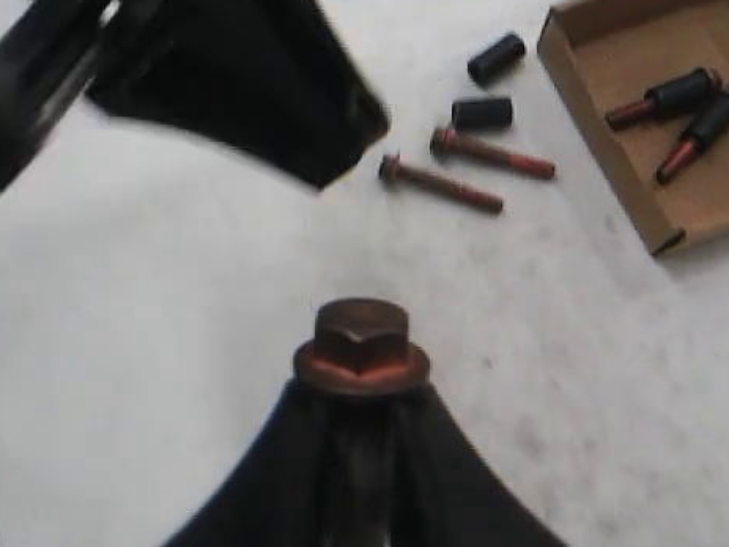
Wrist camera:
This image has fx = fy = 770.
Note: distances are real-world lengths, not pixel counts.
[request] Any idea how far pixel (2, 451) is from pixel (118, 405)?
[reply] 5.9 cm
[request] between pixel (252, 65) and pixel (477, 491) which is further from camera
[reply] pixel (252, 65)
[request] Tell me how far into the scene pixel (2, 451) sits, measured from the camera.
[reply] 39.5 cm
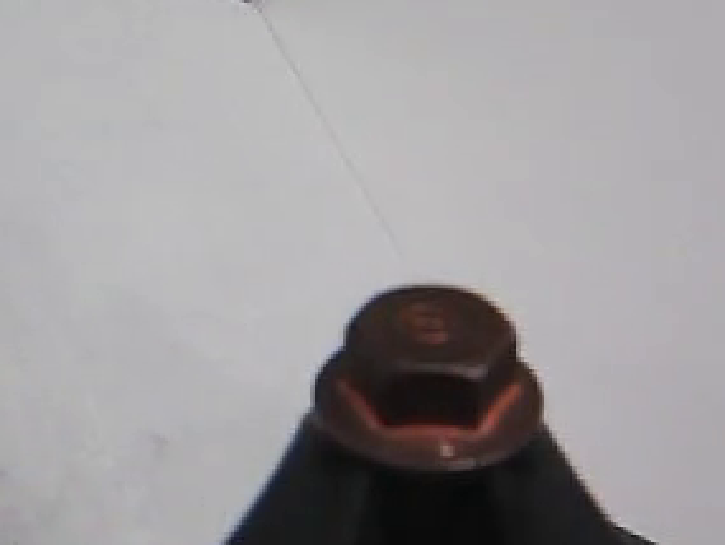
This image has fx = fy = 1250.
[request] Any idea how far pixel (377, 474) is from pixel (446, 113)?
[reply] 77.5 cm
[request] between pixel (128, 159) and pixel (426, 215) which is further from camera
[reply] pixel (426, 215)
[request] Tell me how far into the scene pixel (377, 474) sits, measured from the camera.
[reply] 10.4 cm
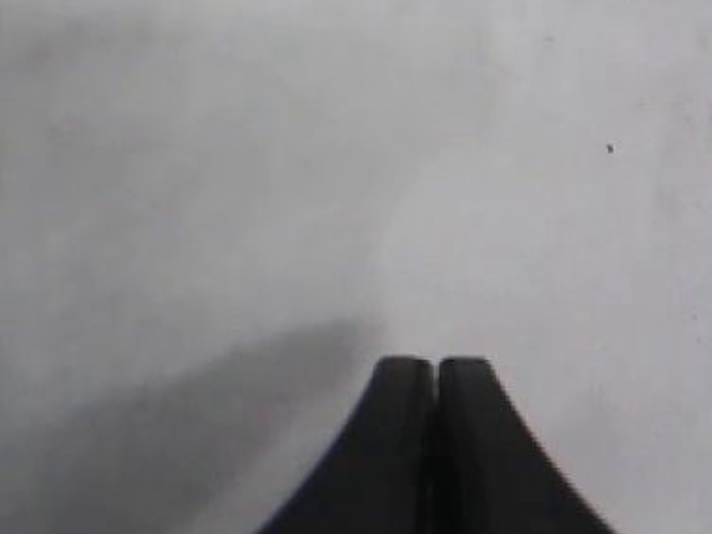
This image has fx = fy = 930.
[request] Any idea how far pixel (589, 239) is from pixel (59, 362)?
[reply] 10.4 cm
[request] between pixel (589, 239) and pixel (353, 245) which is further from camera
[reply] pixel (589, 239)
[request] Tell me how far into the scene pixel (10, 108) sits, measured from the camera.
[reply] 11.2 cm
